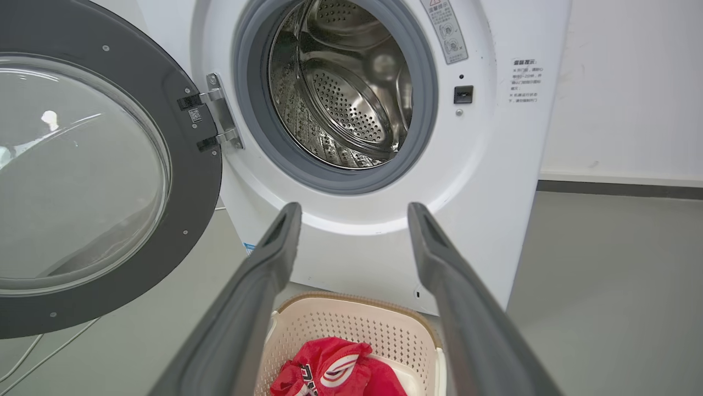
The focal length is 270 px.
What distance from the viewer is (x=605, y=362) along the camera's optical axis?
18.85 inches

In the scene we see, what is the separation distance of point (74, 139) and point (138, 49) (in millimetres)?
157

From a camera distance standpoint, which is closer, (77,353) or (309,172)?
(309,172)

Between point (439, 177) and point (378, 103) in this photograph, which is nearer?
point (439, 177)

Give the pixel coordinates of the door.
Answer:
(193, 165)

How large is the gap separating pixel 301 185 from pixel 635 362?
28.14 inches

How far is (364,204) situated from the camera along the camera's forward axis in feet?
1.663

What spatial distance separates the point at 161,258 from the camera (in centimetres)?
48.5

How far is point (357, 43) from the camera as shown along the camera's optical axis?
71.3cm

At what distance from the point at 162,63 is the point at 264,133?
187mm

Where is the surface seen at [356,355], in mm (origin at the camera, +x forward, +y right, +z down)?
(506, 12, 302)

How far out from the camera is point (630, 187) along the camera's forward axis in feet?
2.680

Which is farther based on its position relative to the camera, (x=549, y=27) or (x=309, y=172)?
(x=309, y=172)

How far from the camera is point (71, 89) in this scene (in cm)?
34.6

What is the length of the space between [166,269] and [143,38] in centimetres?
38.6

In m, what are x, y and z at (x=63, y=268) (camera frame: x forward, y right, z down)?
(0.394, -0.439, 0.112)

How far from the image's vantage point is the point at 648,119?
0.719 meters

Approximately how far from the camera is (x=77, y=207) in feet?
1.273
